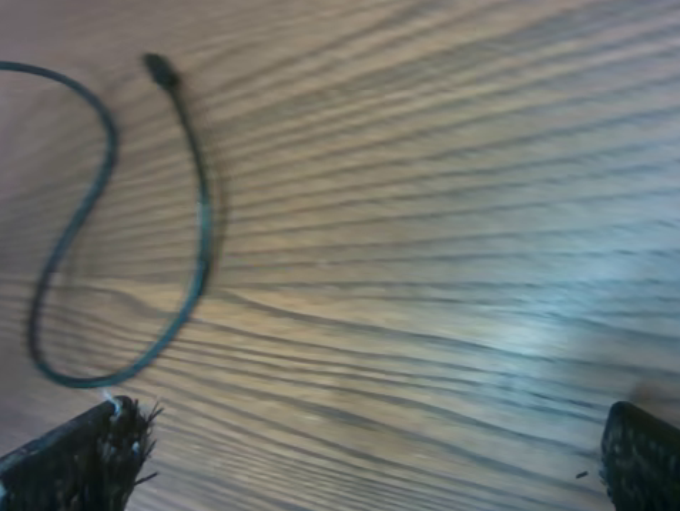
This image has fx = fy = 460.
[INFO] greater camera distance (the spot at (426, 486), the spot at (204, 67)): The spot at (204, 67)
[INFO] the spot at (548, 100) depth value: 15 cm
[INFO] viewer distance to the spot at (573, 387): 13 cm
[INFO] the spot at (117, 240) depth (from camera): 25 cm
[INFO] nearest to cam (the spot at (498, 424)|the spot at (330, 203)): The spot at (498, 424)
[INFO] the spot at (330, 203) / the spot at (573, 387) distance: 11 cm
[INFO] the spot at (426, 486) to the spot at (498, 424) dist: 3 cm
